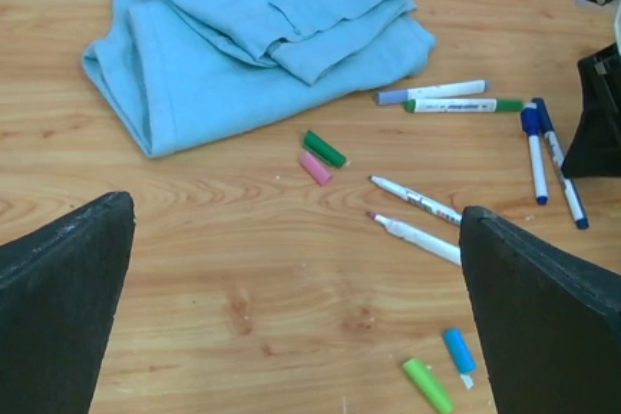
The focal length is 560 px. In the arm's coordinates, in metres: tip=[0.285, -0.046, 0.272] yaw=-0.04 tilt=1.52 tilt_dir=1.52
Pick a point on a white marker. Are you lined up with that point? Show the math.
White marker: pixel (395, 227)
Going straight down, the gripper lands at: (227, 413)
Error right in the picture ~ 0.119 m
Error up in the picture ~ 0.143 m
Picture right, in the arm's axes = (cos(yaw), sin(yaw)) = (cos(-0.04), sin(-0.04)) = (0.999, -0.040)
Picture up, in the arm's axes = (-sin(yaw), cos(yaw)) = (0.040, 0.999)
Move = error right * picture right + error up * picture up = 0.119 * (0.999, -0.040) + 0.143 * (0.040, 0.999) = (0.125, 0.138) m
Target = tip + move = (0.285, -0.046) + (0.125, 0.138) = (0.410, 0.092) m
Length of the move = sqrt(0.125**2 + 0.138**2) = 0.186 m
Lined up (within 0.02 m)? 0.186 >= 0.02, so no
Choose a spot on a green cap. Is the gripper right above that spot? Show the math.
Green cap: pixel (420, 374)
Going straight down, the gripper lands at: (227, 413)
Error right in the picture ~ 0.129 m
Error up in the picture ~ 0.030 m
Picture right, in the arm's axes = (cos(yaw), sin(yaw)) = (cos(-0.04), sin(-0.04)) = (0.999, -0.040)
Picture up, in the arm's axes = (-sin(yaw), cos(yaw)) = (0.040, 0.999)
Move = error right * picture right + error up * picture up = 0.129 * (0.999, -0.040) + 0.030 * (0.040, 0.999) = (0.130, 0.025) m
Target = tip + move = (0.285, -0.046) + (0.130, 0.025) = (0.415, -0.021) m
Length of the move = sqrt(0.130**2 + 0.025**2) = 0.132 m
Lined up (within 0.02 m)? 0.132 >= 0.02, so no
